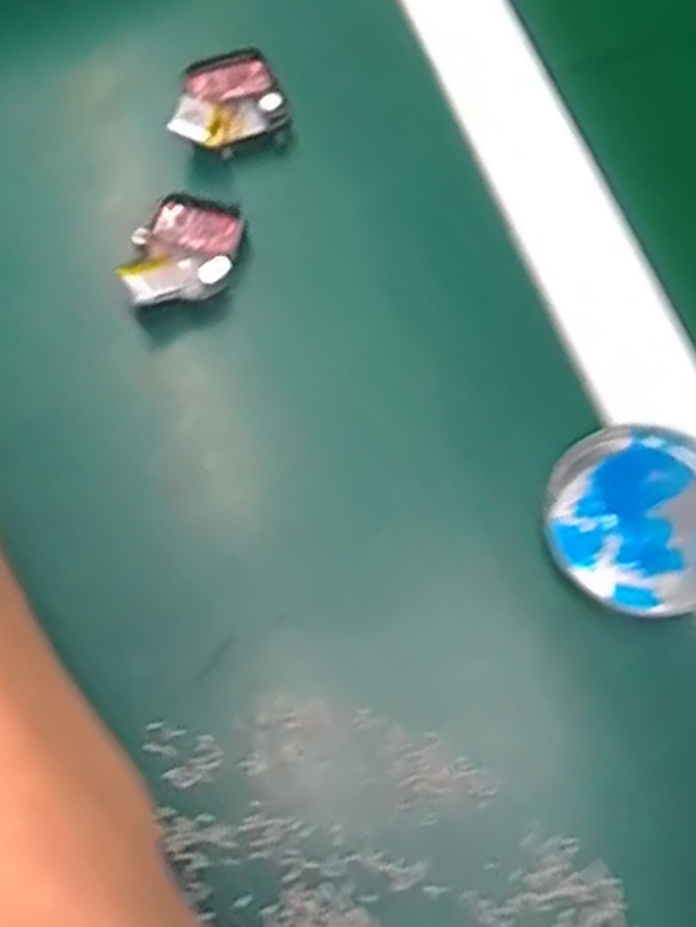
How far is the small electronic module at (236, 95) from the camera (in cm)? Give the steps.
Endpoints: (168, 121), (290, 121)
Physical size ≈ 4.8 cm
Apparent size = 290 − 168 = 122 px
Focal length ≈ 1010 px
Distance = focal length × physical size ÷ apparent size = 1010 × 4.8 ÷ 122 = 39.7 cm
